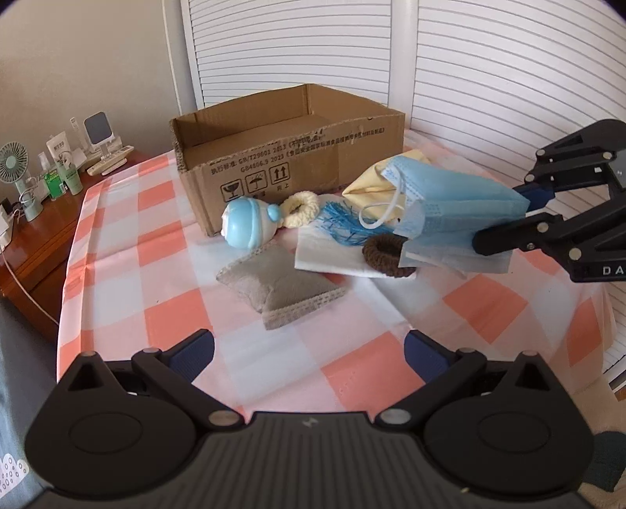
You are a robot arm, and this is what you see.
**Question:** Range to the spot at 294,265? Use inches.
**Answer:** 8.8 inches

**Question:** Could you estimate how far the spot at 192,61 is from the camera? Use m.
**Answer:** 0.766 meters

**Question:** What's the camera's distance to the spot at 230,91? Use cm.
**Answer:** 77.2 centimeters

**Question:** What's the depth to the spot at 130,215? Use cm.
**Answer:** 31.4 centimeters

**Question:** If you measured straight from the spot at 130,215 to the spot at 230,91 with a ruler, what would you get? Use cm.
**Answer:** 65.6 centimeters

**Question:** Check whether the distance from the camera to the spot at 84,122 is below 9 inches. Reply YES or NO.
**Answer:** NO

